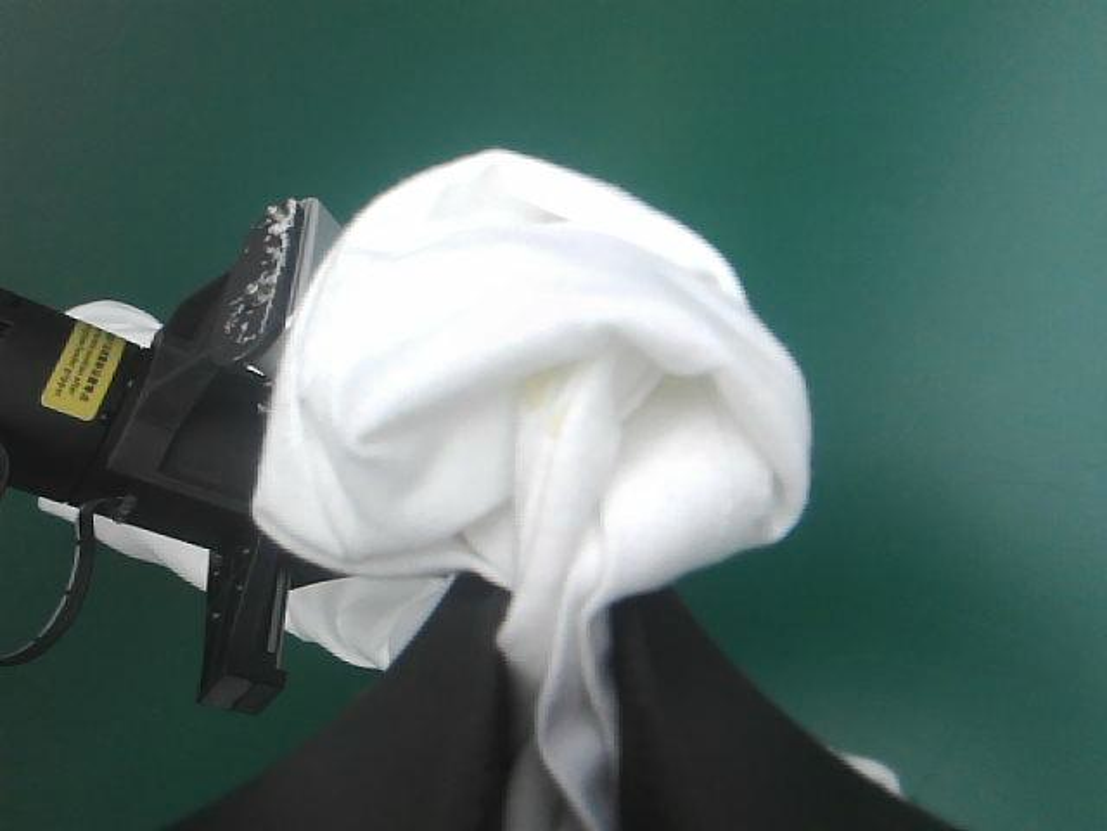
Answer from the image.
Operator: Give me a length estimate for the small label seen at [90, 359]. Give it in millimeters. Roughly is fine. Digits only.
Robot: 26
